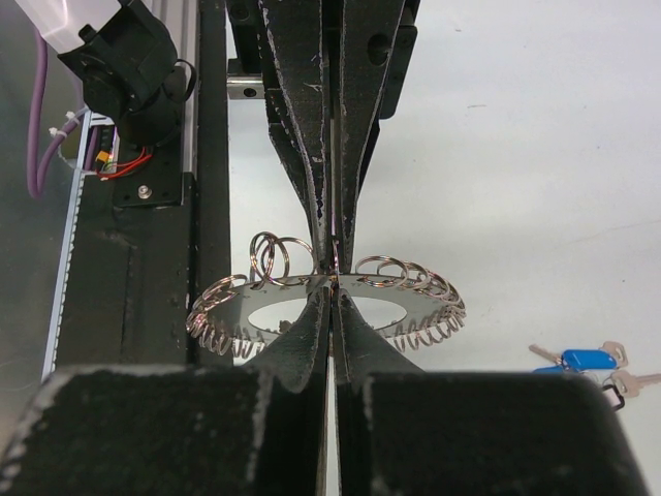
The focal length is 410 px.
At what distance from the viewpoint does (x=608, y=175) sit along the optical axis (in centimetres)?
48.1

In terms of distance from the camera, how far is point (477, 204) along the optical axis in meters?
0.455

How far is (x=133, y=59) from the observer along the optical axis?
352 millimetres

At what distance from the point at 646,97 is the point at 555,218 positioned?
0.829 ft

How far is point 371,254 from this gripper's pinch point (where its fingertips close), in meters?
0.276

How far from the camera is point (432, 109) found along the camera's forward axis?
1.669 ft

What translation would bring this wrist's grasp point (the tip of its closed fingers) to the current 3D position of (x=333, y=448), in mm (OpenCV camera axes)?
(1, 38, -38)

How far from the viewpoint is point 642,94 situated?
53.8 centimetres

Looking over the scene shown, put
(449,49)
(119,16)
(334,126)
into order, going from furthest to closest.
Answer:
(449,49) > (119,16) > (334,126)

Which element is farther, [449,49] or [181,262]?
[449,49]

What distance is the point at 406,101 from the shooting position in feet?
1.678

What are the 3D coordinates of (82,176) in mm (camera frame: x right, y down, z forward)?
(-280, -82, 442)

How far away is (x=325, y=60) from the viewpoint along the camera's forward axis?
0.136 m

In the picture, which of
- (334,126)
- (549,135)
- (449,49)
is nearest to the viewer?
(334,126)

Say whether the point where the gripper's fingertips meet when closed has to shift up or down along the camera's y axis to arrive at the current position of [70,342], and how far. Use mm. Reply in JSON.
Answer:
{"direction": "down", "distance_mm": 68}

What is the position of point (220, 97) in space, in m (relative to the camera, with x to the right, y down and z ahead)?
(-0.144, -0.192, 0.503)

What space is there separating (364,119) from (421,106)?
1.334ft

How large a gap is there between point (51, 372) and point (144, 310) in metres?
0.093

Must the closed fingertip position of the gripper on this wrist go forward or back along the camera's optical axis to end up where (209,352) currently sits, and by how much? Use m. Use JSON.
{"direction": "forward", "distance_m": 0.231}

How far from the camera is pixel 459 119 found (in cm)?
50.4

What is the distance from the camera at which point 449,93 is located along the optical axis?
1.709 feet

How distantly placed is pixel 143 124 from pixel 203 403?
0.449 meters

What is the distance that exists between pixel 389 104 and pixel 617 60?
0.561 metres

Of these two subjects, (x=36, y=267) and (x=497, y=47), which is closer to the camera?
(x=36, y=267)

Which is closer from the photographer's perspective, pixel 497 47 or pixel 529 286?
pixel 529 286

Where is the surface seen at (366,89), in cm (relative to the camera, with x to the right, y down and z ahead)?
(1.0, -5.5, 13.7)

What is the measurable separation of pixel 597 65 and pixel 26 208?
73.7 cm
